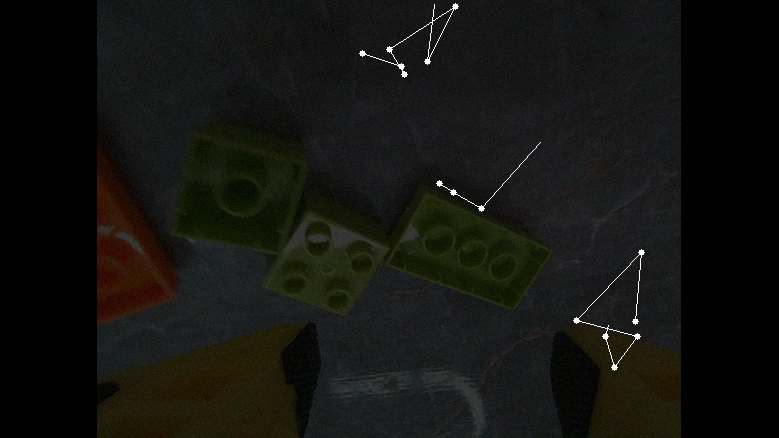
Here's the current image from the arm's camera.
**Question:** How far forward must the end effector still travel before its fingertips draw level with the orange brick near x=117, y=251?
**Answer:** Something like 35 mm.

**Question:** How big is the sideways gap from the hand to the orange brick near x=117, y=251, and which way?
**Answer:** About 98 mm left.

